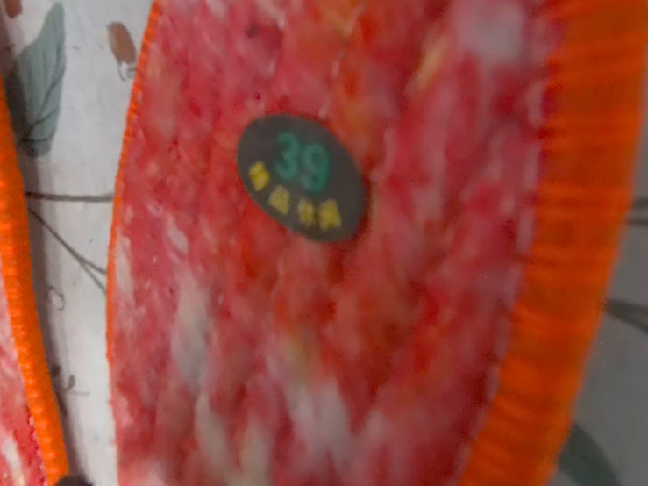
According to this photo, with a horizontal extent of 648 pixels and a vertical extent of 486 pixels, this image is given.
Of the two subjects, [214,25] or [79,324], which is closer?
[214,25]

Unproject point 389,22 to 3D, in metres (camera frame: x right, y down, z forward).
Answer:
(0.007, -0.022, 0.061)

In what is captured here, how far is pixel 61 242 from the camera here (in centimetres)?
11.9

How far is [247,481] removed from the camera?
83mm

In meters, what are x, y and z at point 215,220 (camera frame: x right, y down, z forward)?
(-0.015, -0.003, 0.080)

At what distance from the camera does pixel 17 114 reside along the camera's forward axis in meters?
0.112

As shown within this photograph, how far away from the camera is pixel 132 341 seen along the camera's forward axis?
9.7 centimetres

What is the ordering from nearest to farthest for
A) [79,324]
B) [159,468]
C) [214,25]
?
[214,25] < [159,468] < [79,324]

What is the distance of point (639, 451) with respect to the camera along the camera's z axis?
0.076 m

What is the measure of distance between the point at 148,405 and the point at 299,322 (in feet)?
0.124

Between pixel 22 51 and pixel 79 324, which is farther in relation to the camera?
pixel 79 324

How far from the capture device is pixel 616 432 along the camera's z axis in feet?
0.252

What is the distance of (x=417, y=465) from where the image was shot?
2.62 inches

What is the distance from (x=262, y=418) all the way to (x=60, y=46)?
70 millimetres

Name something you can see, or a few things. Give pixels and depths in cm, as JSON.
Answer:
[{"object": "red-speckled insole", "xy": [355, 106], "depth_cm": 6.5}]

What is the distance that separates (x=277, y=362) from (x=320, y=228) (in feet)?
0.060

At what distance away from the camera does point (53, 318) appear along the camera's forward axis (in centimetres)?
13.1

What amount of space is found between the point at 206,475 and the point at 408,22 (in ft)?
0.217
